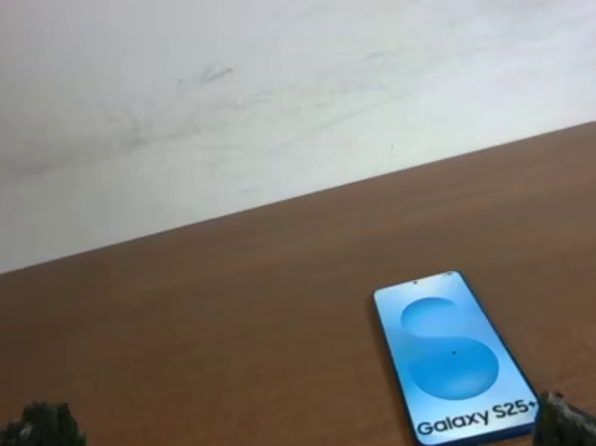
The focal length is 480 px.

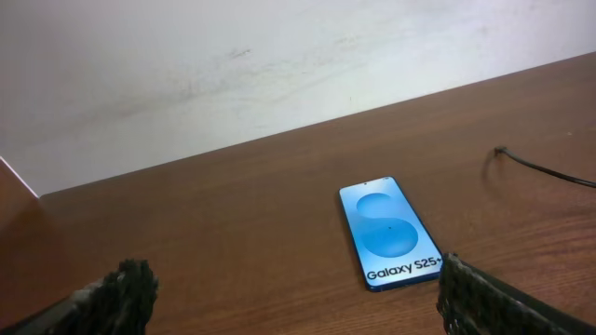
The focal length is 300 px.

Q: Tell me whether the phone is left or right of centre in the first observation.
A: Right.
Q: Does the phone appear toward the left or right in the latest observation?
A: Right.
